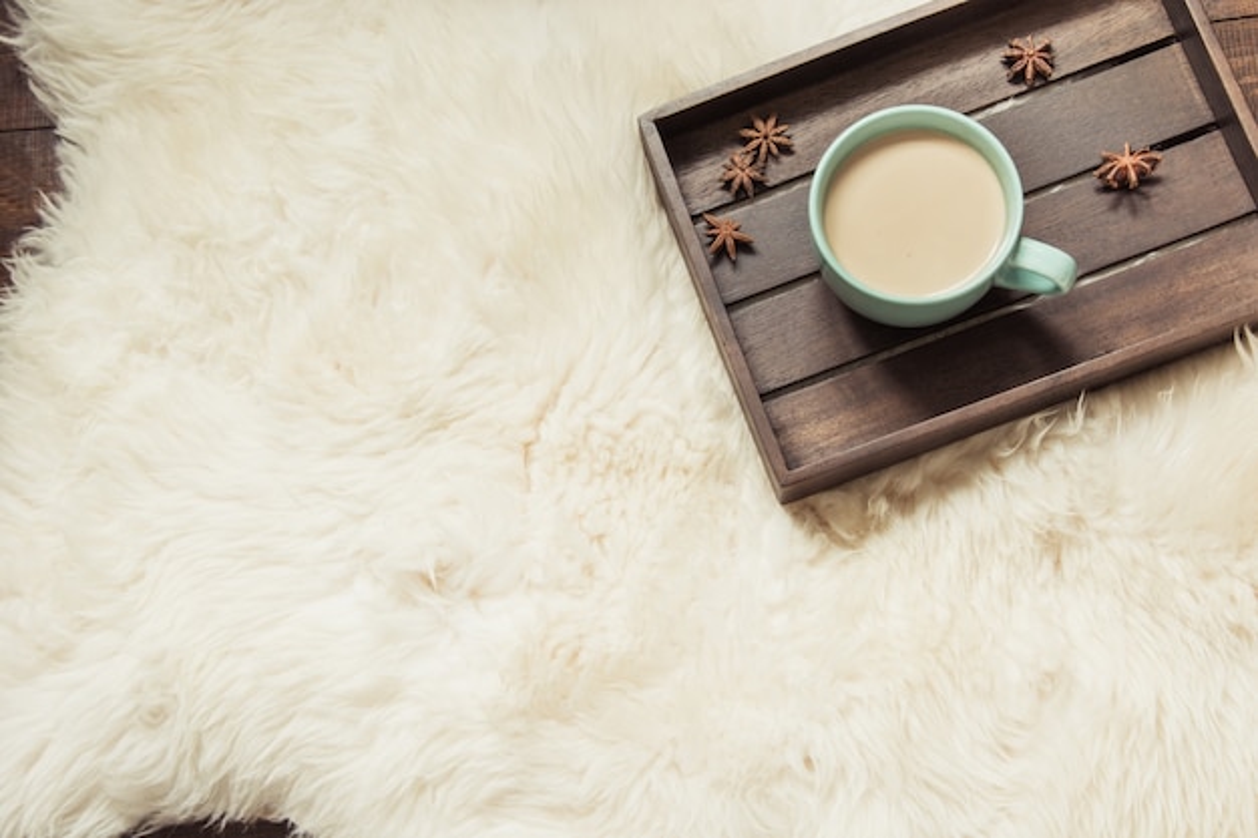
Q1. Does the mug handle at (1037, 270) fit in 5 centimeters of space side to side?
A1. yes

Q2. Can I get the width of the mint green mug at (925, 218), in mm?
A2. about 107 millimeters

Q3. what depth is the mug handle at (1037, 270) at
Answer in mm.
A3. about 788 millimeters

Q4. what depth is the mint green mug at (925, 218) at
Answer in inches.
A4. about 31.8 inches

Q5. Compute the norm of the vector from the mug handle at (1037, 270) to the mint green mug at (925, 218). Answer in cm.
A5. about 6.0 centimeters

